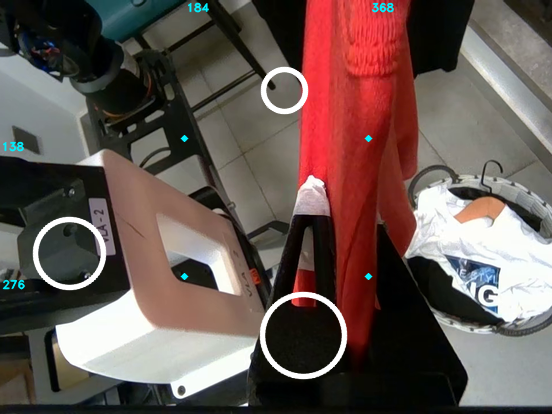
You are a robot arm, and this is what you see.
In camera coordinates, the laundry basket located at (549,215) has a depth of 0.785 metres.
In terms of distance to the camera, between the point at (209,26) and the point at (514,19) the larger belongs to the point at (209,26).
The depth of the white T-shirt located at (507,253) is 0.784 metres.
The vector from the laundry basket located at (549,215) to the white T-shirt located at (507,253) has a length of 0.129 metres.
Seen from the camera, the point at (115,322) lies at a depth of 0.231 metres.
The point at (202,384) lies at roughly 0.428 metres from the camera.
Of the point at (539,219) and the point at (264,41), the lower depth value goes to the point at (539,219).
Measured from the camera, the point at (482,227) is 0.830 metres away.
